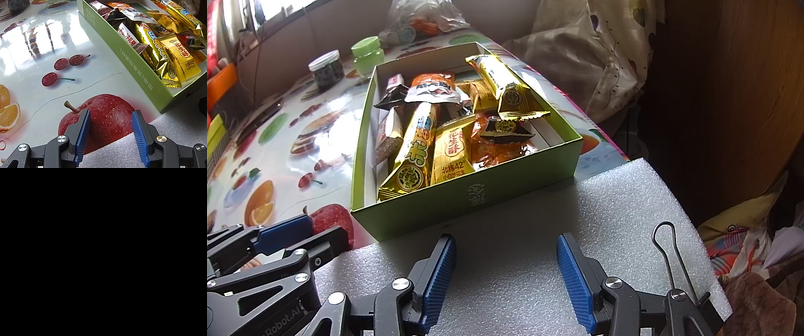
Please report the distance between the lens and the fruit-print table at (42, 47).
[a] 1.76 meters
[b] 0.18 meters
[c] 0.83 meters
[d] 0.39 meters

b

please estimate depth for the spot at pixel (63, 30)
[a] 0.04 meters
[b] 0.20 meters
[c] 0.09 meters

b

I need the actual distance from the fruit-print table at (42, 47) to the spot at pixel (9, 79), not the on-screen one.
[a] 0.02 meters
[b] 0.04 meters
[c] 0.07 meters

c

